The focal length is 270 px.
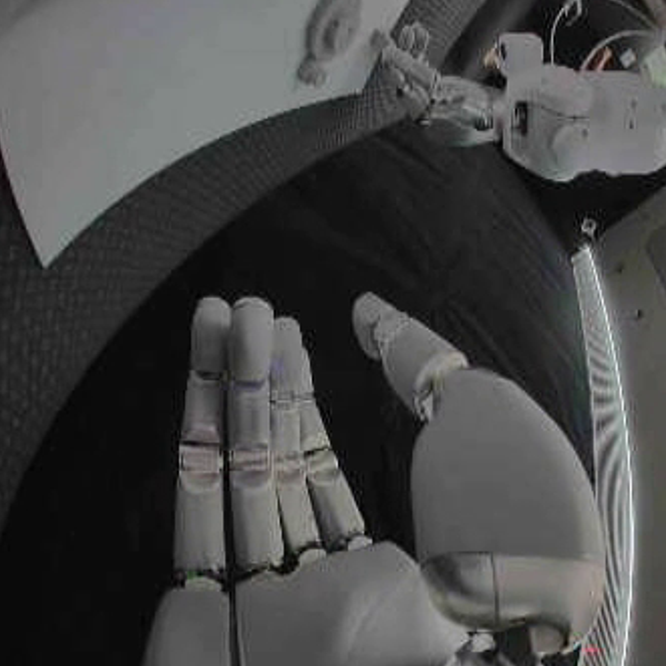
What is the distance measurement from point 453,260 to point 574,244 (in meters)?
2.367

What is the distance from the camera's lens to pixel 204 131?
0.173m

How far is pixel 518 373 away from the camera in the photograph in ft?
3.275

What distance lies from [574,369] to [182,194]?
6.708ft

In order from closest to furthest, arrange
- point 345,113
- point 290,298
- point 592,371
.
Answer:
1. point 345,113
2. point 290,298
3. point 592,371

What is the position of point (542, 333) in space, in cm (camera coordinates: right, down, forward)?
(114.0, -4.1, 122.3)

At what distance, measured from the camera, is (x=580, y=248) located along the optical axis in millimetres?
2103

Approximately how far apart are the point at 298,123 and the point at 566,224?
10.105ft

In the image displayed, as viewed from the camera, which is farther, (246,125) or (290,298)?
(290,298)

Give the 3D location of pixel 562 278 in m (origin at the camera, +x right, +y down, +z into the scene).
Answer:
(1.799, -0.430, 1.690)

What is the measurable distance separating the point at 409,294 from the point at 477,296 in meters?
0.388

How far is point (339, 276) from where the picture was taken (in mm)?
778

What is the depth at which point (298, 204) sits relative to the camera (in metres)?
0.812

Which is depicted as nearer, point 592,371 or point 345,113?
point 345,113

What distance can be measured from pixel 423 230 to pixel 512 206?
1.115 metres

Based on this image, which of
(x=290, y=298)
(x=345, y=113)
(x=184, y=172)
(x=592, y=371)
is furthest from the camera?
(x=592, y=371)

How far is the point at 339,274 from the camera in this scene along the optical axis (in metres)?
0.781

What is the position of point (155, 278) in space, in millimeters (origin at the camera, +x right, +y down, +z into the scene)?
(-159, -44, 221)

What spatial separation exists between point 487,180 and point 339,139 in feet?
5.269

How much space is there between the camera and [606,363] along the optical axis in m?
1.387

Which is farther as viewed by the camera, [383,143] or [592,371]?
[592,371]

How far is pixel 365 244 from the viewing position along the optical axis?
2.823 feet

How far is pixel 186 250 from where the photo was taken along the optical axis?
0.793 feet
